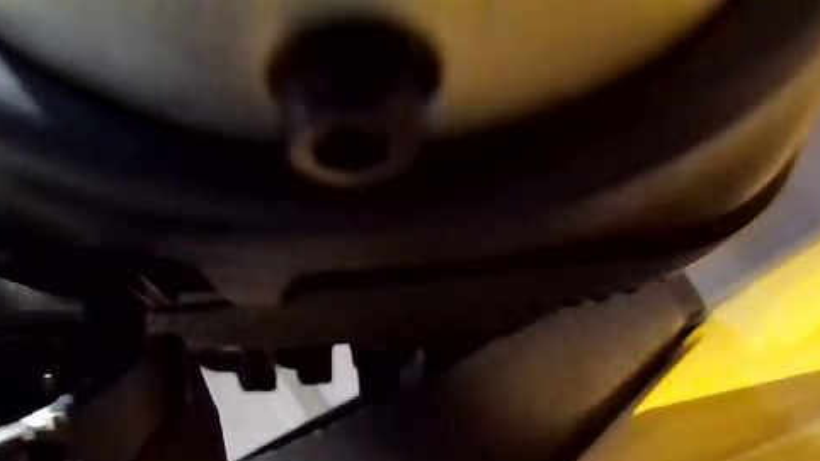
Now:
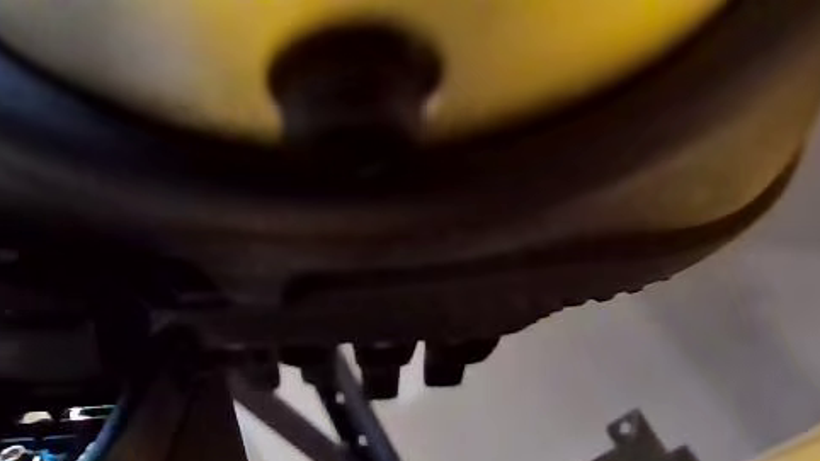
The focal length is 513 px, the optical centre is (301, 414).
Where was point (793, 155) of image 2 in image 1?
on the gripper
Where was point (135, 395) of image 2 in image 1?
on the gripper
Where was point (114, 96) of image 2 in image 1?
on the gripper
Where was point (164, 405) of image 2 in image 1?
on the gripper
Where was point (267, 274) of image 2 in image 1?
on the gripper
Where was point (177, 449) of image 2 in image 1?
on the gripper
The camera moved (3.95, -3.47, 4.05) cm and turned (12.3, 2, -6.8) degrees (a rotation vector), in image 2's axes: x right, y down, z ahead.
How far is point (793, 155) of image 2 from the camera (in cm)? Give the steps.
In image 1: it moves with the camera, so can't triangulate
Estimated depth ≈ 5.5 cm
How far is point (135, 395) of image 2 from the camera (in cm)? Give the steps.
In image 1: it moves with the camera, so can't triangulate
Estimated depth ≈ 6.0 cm
